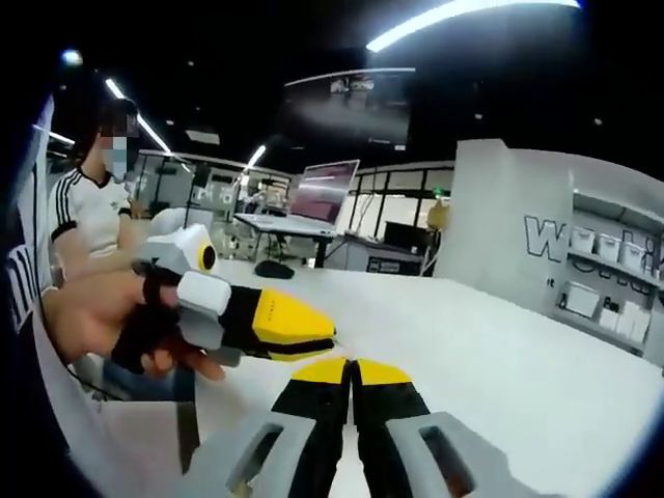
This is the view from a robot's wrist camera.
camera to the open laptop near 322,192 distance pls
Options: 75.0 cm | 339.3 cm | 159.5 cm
75.0 cm

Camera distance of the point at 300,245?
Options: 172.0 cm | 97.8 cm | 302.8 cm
302.8 cm

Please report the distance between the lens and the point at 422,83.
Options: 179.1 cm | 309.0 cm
179.1 cm

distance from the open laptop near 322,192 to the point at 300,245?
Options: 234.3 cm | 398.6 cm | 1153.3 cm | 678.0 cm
234.3 cm

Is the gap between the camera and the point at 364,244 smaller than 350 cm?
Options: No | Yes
Yes

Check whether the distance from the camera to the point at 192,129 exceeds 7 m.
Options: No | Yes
No

